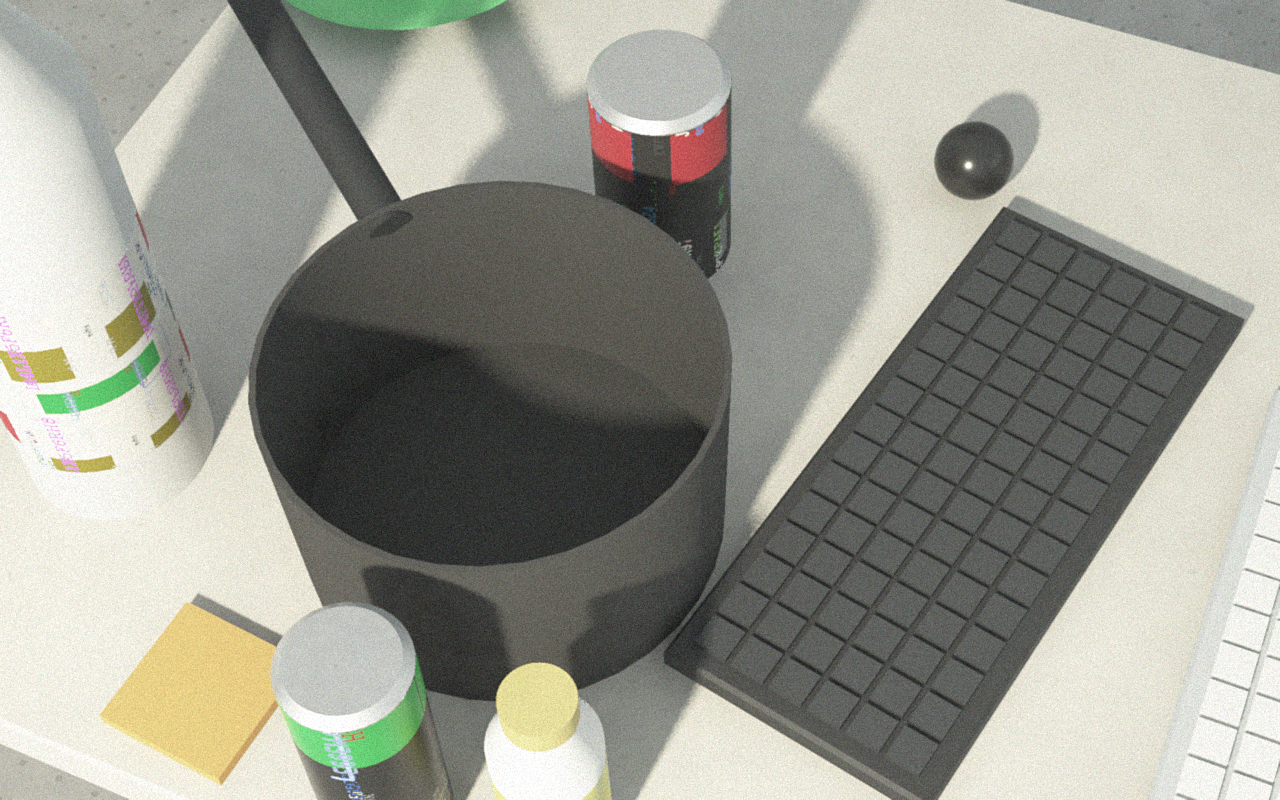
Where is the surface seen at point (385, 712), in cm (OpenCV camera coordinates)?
(-9.1, 11.2, 71.5)

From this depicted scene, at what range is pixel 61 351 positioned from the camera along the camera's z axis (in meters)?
0.818

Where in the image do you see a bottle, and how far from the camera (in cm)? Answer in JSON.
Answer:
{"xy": [545, 739], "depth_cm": 72.4}

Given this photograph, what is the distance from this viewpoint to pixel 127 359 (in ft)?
2.771

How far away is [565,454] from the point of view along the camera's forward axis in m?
0.929

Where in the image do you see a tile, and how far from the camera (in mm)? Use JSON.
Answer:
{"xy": [198, 694], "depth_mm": 860}

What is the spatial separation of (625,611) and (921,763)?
137 millimetres

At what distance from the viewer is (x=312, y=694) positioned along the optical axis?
71.6cm

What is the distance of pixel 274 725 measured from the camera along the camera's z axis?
0.858m

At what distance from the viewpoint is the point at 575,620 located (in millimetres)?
811

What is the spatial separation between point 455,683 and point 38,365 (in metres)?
0.219

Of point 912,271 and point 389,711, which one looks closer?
point 389,711

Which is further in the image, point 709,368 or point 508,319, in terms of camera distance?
point 508,319

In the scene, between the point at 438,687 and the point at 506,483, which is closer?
the point at 438,687

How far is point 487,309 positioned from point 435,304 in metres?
0.027

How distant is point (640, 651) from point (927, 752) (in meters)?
0.131

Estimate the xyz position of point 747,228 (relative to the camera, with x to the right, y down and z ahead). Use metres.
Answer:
(0.054, -0.087, 1.009)

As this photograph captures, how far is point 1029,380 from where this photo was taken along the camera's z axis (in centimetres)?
92.8

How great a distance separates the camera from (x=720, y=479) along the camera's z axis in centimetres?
84.3
